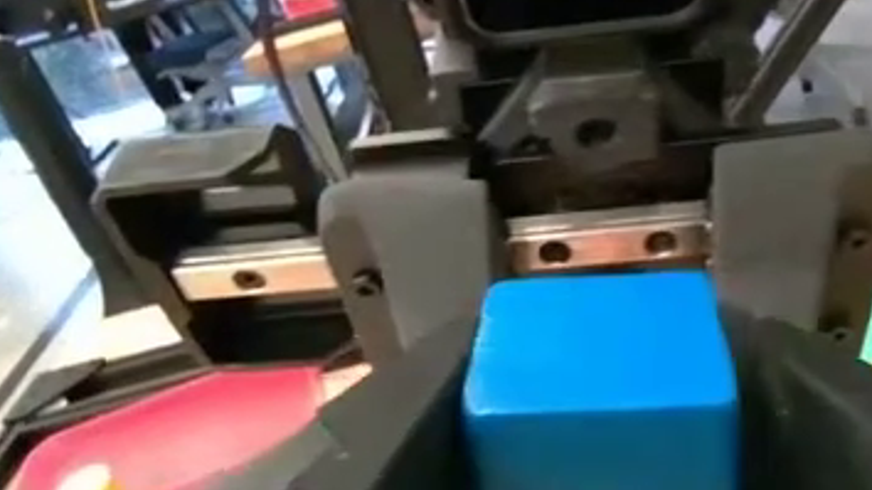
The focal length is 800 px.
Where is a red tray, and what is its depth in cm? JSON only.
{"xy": [190, 432], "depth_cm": 52.3}
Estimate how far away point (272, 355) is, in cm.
17.5
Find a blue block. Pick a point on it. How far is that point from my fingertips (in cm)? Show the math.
Where the fingertips would meet: pixel (621, 356), depth ≈ 11.0 cm
Blue block: pixel (602, 417), depth ≈ 8.0 cm
Ahead = object depth − fingertip depth = 8.0 − 11.0 = -3.0 cm
Right of the fingertips ≈ -0.5 cm
Down from the fingertips ≈ 0.1 cm
Distance = √(ahead² + right² + down²) = √((-3.0)² + (-0.5)² + 0.1²) = 3.0 cm
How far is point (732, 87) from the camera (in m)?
0.15
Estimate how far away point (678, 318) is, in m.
0.09
